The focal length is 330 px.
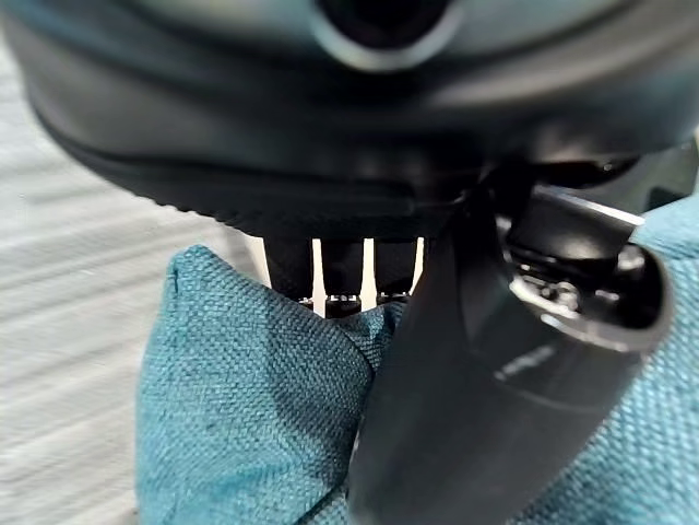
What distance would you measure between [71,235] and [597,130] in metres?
0.728

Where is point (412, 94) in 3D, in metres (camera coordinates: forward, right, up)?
(0.049, 0.007, 0.027)

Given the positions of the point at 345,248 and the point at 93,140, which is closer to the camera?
the point at 93,140

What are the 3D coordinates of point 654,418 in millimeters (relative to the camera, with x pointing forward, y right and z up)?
(74, 65, -32)

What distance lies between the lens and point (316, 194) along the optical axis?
0.066 metres

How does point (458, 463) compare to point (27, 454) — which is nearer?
point (458, 463)

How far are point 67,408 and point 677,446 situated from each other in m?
0.665

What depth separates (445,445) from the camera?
0.065 m

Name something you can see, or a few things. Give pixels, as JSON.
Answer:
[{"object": "blue cloth", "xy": [240, 383]}]

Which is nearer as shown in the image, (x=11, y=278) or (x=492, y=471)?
(x=492, y=471)

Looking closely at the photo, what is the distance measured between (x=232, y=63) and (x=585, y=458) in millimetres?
102

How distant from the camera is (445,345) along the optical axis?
6.1 centimetres

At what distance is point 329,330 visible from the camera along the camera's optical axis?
86mm

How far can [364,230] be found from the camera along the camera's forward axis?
8.6 centimetres

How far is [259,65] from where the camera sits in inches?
1.82

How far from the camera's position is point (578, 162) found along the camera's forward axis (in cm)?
6.1

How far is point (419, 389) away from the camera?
0.067m

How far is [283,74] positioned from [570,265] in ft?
0.194
